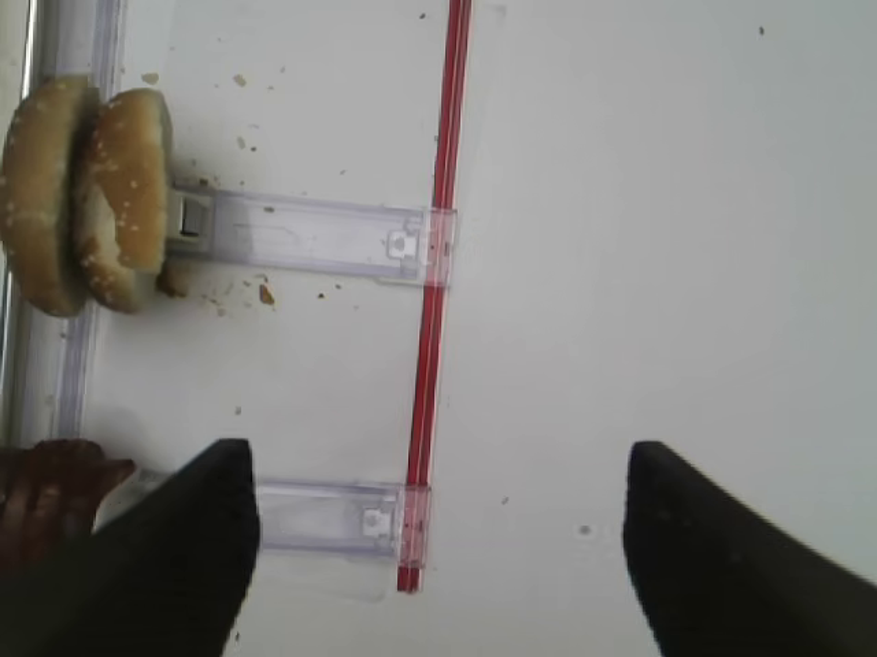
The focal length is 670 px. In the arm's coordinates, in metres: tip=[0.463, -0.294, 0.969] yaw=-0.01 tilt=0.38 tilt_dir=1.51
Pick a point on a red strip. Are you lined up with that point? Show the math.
Red strip: pixel (430, 334)
Where the gripper would land: (429, 377)
Error right in the picture ≈ 0.000 m
Error up in the picture ≈ 0.021 m
Picture right, in the arm's axes = (cos(yaw), sin(yaw)) = (cos(-0.01), sin(-0.01)) = (1.000, -0.010)
Picture up, in the arm's axes = (-sin(yaw), cos(yaw)) = (0.010, 1.000)
Move = error right × picture right + error up × picture up = 0.000 × (1.000, -0.010) + 0.021 × (0.010, 1.000) = (0.000, 0.021) m
New position = tip + move = (0.463, -0.294) + (0.000, 0.021) = (0.463, -0.273) m
Length of the move = √(0.000² + 0.021²) = 0.021 m
Lined up (within 0.02 m)? 0.021 ≥ 0.02, so no
